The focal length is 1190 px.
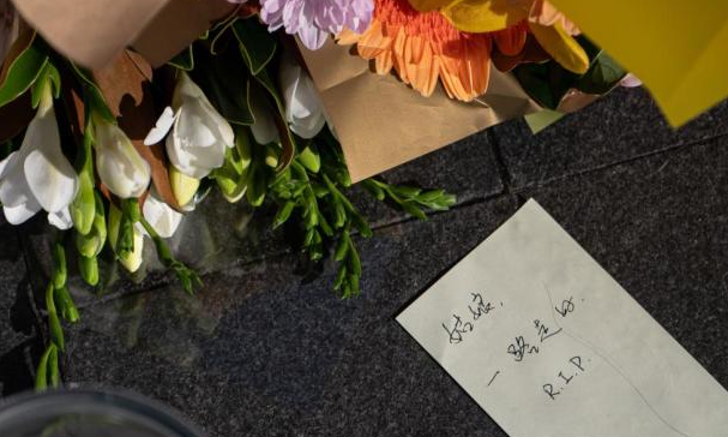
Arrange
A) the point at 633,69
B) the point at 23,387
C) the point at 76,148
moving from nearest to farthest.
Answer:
1. the point at 633,69
2. the point at 76,148
3. the point at 23,387

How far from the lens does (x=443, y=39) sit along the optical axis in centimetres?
65

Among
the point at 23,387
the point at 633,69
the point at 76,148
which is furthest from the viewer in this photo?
the point at 23,387

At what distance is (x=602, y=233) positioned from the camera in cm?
86

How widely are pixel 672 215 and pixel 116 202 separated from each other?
0.40 meters

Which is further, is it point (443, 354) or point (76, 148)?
point (443, 354)

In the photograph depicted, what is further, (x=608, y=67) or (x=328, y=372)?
(x=328, y=372)

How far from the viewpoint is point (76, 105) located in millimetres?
663

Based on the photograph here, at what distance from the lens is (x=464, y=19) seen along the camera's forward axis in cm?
59

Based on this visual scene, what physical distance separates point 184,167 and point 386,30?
0.50ft

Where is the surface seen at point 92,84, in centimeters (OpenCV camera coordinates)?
(-14, -7, 63)

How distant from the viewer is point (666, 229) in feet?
2.83

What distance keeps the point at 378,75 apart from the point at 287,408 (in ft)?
0.85

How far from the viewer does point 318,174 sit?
0.79m

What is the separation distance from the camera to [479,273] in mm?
846

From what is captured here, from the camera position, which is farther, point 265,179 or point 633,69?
point 265,179

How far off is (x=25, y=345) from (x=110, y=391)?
13.5 inches

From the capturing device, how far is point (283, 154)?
0.71 meters

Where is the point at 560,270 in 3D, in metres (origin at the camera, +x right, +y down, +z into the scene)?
(0.14, 0.04, 0.85)

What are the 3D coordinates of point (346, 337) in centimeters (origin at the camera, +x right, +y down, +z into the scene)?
(-1, 8, 83)

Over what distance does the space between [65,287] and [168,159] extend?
0.14 metres

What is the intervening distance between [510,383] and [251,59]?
315mm

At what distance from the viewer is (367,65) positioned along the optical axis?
68 cm
